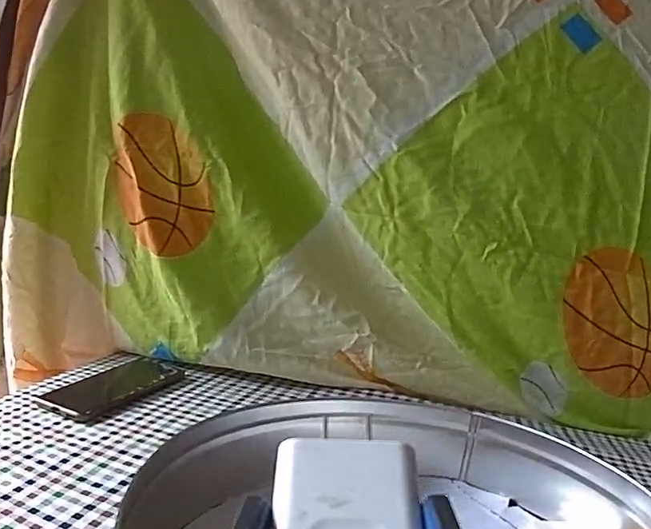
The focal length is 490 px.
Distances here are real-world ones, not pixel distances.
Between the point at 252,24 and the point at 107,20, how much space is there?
0.654ft

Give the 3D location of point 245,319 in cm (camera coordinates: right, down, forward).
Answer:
(-8.6, 5.7, 52.0)

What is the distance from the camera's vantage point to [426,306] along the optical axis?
495 millimetres

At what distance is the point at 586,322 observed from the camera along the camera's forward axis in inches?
17.68

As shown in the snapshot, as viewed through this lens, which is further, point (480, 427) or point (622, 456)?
point (622, 456)

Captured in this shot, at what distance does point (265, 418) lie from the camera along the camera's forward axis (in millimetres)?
279

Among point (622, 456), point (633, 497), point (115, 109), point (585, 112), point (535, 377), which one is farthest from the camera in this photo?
point (115, 109)

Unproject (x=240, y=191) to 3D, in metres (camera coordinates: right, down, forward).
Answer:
(-0.090, -0.080, 0.514)

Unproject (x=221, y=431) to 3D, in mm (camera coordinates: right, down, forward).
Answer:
(-59, 91, 255)

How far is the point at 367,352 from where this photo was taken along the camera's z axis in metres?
0.514

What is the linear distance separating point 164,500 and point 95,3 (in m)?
0.605

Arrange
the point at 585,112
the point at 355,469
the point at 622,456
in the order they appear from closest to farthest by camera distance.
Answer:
1. the point at 355,469
2. the point at 622,456
3. the point at 585,112

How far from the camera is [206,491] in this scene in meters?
0.245

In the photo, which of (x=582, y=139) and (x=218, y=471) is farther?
(x=582, y=139)

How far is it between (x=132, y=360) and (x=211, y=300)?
0.391ft

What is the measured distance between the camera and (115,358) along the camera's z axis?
547mm

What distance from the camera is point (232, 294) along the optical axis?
52.0 centimetres

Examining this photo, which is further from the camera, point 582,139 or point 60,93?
point 60,93

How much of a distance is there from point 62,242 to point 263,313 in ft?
0.930

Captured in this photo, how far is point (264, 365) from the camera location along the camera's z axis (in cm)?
51.8

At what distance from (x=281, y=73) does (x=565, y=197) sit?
12.33 inches

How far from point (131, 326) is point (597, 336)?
521 millimetres

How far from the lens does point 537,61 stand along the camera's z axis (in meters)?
0.444
